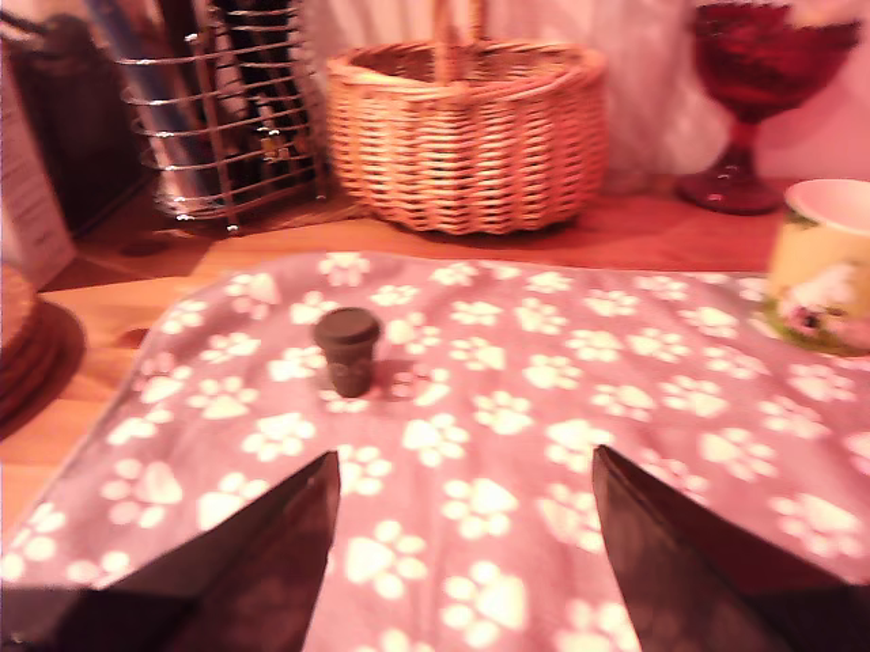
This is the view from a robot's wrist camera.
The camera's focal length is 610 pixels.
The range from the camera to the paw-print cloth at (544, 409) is 13 inches.
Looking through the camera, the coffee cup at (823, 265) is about 13 inches away.
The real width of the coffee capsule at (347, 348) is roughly 1 inch.
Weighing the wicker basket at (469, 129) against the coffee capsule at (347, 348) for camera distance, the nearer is the coffee capsule.
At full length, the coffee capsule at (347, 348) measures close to 2 inches.
